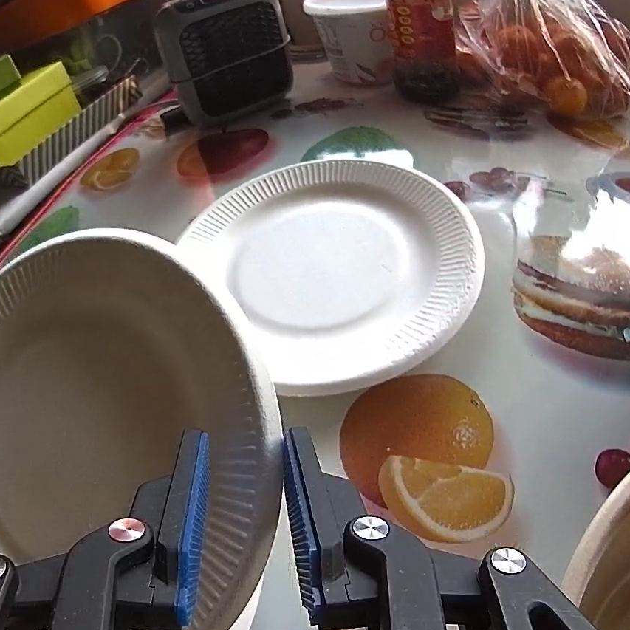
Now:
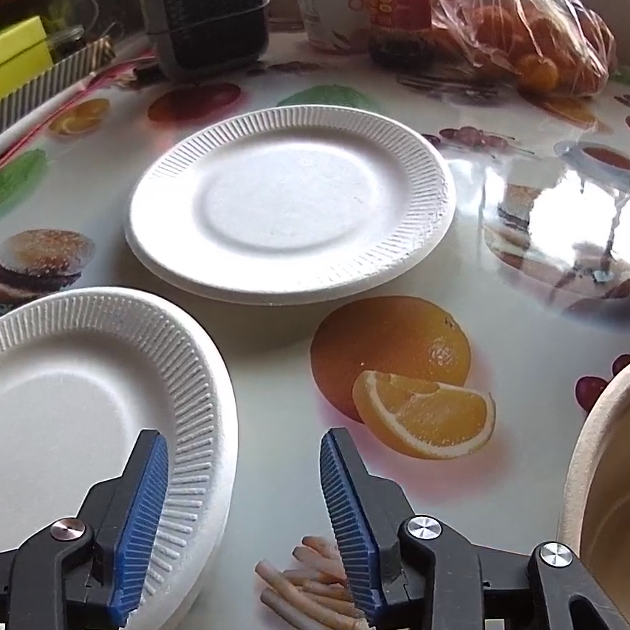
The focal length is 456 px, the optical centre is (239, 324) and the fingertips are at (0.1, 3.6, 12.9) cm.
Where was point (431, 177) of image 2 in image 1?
[458, 242]
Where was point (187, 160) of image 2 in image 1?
[217, 225]
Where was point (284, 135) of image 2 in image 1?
[312, 194]
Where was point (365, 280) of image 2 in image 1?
[394, 366]
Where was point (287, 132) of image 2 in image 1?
[315, 191]
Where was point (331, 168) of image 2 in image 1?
[359, 233]
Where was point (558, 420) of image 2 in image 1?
[575, 498]
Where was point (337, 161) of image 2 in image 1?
[365, 223]
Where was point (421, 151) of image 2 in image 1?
[449, 210]
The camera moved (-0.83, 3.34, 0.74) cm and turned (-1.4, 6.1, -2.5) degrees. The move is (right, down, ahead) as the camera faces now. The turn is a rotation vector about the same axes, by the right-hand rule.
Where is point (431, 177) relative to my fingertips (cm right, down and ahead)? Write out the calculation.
In image 1: (458, 242)
Lens distortion: too large to triangulate
Depth ≈ 21.5 cm
Right of the camera ≈ 10.0 cm
Down from the camera ≈ -7.7 cm
Offset = (right, down, depth) - fingertips = (10.0, -7.7, 21.5) - (0.1, 3.6, 12.9) = (9.9, -11.3, 8.6) cm
Is that point where the fingertips would close? no
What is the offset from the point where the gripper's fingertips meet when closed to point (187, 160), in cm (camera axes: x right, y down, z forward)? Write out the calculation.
In image 1: (217, 225)
Lens distortion: too large to triangulate
Depth ≈ 26.9 cm
Right of the camera ≈ -3.3 cm
Down from the camera ≈ -10.2 cm
Offset = (right, down, depth) - fingertips = (-3.3, -10.2, 26.9) - (0.1, 3.6, 12.9) = (-3.4, -13.8, 14.0) cm
Is that point where the fingertips would close? no
